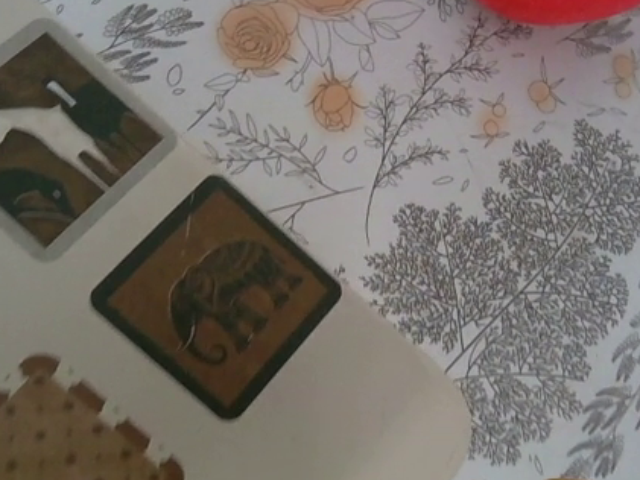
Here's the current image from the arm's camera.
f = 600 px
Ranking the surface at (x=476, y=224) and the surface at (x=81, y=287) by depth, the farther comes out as the surface at (x=476, y=224).
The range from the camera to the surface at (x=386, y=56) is 24.7 cm.
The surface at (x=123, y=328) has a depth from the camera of 12.0 cm.
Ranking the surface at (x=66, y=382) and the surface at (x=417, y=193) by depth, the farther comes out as the surface at (x=417, y=193).
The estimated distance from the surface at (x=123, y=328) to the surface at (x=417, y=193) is 14.5 cm.
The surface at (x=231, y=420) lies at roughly 12.1 cm from the camera.
